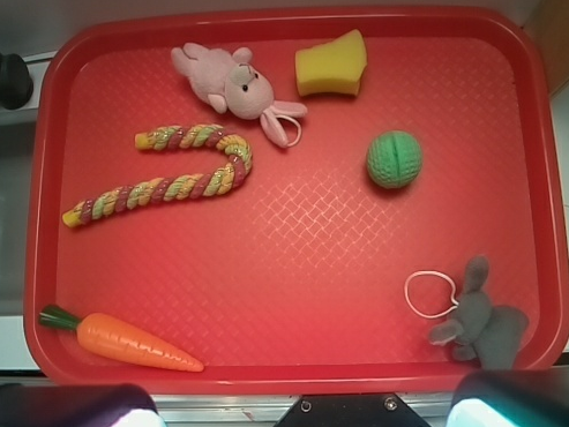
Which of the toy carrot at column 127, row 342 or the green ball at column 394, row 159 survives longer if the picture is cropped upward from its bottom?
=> The green ball
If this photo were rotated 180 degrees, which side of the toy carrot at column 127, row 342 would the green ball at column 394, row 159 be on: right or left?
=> Left
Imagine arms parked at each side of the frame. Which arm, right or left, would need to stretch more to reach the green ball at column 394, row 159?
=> Left
